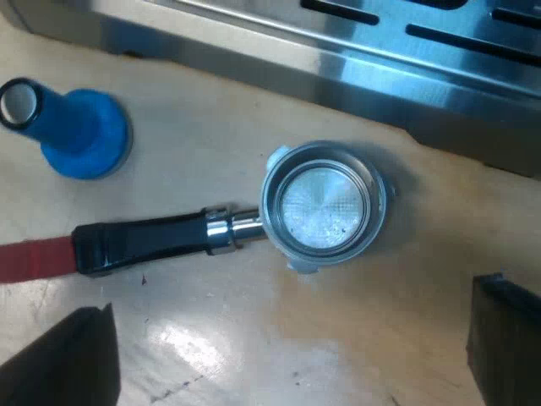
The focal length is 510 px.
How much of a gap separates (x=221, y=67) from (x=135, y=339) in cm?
15.5

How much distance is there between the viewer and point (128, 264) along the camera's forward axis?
0.880 ft

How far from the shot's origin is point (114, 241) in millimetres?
267

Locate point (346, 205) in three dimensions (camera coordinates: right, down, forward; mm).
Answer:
(34, -4, 256)

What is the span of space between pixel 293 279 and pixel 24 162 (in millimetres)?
173

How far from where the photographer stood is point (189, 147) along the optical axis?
294 millimetres

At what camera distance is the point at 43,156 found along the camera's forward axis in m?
0.305

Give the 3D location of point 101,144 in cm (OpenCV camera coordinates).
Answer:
(-9.6, -3.7, 28.2)

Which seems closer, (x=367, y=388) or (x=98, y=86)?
(x=367, y=388)

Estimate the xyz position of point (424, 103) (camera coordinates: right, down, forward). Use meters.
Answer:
(0.064, -0.048, 0.227)

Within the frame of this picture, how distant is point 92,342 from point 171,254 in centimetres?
17.3

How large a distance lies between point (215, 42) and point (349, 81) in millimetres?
65

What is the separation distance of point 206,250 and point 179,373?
0.071m

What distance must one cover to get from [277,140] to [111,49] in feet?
0.341

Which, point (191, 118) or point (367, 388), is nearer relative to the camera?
point (367, 388)

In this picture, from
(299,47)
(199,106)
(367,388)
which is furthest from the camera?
(199,106)

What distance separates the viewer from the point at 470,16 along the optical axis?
0.222 metres

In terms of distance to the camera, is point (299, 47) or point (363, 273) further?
point (363, 273)

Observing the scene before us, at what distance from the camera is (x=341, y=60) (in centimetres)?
23.0

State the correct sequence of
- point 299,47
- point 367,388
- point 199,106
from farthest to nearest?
point 199,106, point 367,388, point 299,47

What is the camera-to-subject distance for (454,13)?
223mm

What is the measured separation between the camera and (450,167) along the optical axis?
0.896ft

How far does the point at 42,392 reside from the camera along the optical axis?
0.079 meters
